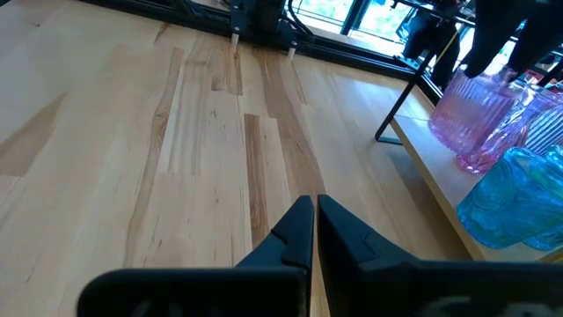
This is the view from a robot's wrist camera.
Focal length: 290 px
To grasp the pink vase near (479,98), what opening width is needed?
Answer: Just about 8.3 cm.
